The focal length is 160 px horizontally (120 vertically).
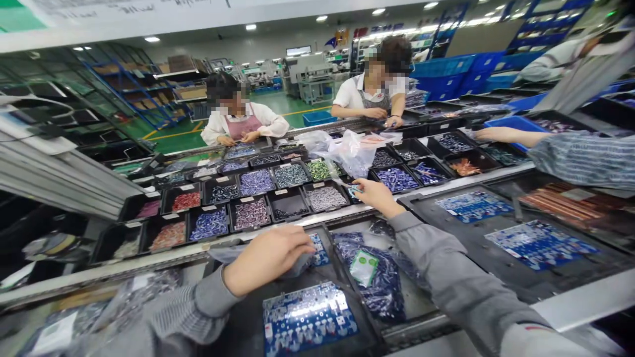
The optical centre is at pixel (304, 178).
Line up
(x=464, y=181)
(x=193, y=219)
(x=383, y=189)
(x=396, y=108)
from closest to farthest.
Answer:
(x=383, y=189) < (x=193, y=219) < (x=464, y=181) < (x=396, y=108)

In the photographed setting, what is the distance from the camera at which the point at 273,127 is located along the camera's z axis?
38.78 inches

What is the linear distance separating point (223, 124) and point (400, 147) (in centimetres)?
109.5

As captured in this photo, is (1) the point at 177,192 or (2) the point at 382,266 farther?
(1) the point at 177,192

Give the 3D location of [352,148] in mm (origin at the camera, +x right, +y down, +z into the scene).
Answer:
(144, -119, 469)

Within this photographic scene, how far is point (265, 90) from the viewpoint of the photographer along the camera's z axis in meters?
7.652

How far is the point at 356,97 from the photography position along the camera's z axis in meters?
1.058

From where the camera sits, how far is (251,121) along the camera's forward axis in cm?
105.6

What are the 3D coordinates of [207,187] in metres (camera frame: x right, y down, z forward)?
(-0.341, 0.043, 0.558)

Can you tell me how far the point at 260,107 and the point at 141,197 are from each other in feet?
3.045

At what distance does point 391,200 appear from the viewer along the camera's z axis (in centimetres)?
37.5

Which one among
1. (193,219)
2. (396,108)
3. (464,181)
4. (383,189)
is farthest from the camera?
(396,108)

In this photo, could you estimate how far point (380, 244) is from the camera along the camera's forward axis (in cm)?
48.2

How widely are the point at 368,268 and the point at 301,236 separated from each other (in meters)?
0.311

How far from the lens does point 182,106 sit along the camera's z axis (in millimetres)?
4958

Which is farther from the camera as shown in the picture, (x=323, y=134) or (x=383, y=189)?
(x=323, y=134)

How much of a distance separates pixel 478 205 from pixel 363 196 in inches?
14.71

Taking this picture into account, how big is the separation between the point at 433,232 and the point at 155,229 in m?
0.729

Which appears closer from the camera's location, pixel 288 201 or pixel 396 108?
pixel 288 201

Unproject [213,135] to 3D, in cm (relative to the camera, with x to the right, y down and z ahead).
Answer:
(-60.3, -37.5, 104.4)

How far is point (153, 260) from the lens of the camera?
430 mm

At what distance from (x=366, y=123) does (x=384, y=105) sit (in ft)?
0.591

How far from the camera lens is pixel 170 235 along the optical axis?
47.9 centimetres
